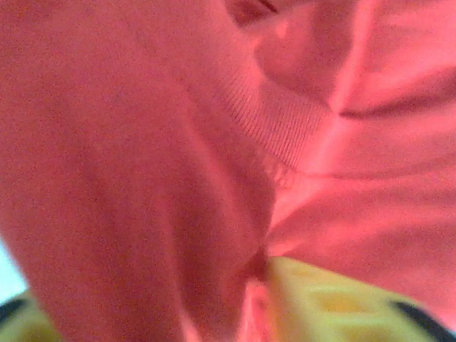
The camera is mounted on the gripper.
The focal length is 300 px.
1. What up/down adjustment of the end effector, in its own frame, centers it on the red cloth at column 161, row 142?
Up by 31 millimeters.
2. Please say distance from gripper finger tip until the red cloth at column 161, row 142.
About 45 millimeters.
